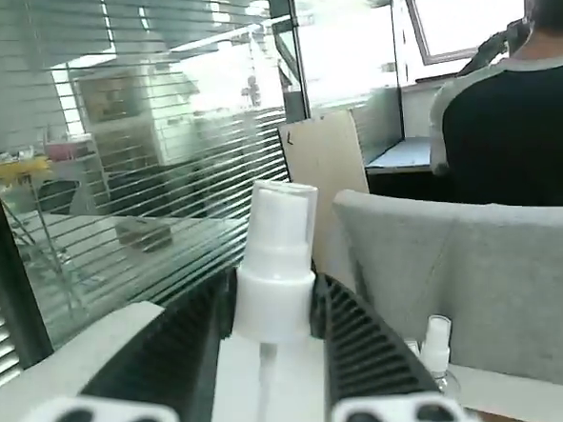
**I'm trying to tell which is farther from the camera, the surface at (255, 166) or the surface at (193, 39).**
I think the surface at (255, 166).

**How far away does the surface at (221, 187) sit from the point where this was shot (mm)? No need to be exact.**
Depth: 1010 millimetres.

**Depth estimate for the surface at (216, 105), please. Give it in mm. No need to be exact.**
Roughly 992 millimetres from the viewpoint.

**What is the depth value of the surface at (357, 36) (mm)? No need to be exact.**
Looks like 1521 millimetres.

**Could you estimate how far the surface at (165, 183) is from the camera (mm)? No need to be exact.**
Roughly 888 millimetres.

